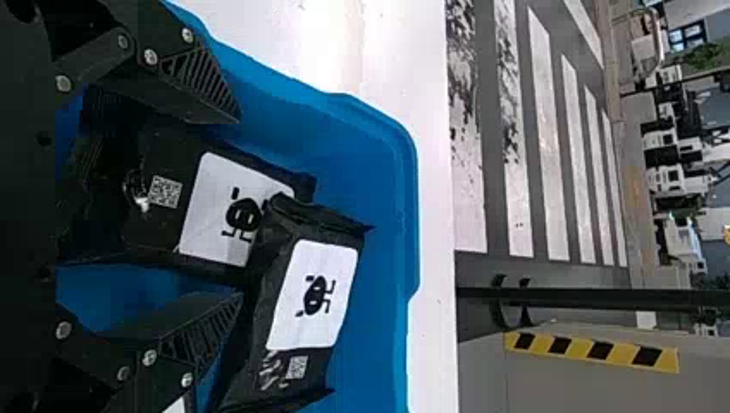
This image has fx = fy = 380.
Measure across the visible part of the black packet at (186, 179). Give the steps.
Real size ≈ 7.6 cm
Edges: (158, 265), (203, 130)
Apparent size = √((203 - 158)² + (265 - 130)²) = 142 px
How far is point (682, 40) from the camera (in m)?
6.553
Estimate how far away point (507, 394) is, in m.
2.106
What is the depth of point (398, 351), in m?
0.250
